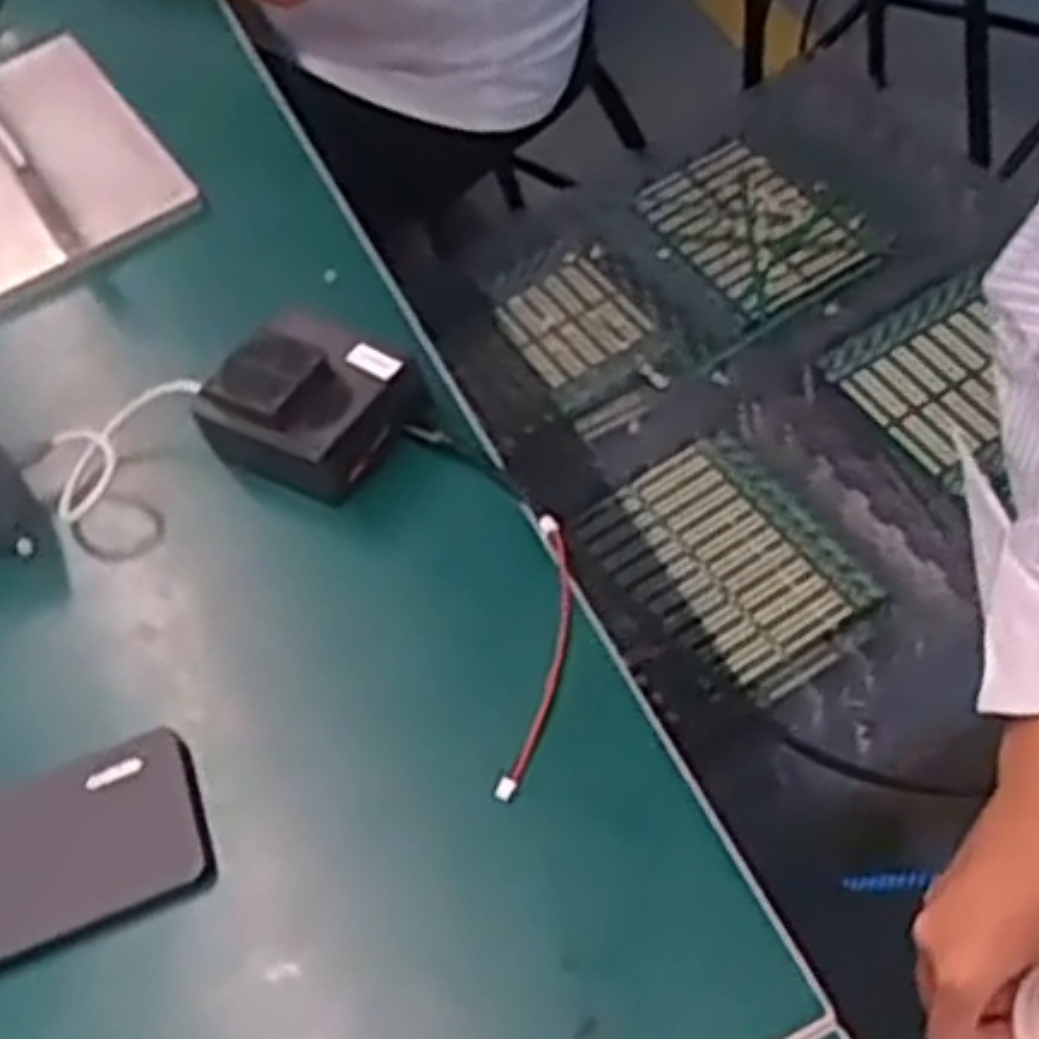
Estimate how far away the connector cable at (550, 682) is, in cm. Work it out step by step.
Edge pixels: (554, 515), (509, 802)
True size ≈ 11.5 cm
Size in the image = sqrt((554 - 509)^2 + (802 - 515)^2) = 291 px
Focal length ≈ 1480 px
Distance = focal length * true size / size in the image = 1480 * 11.5 / 291 = 58.5 cm
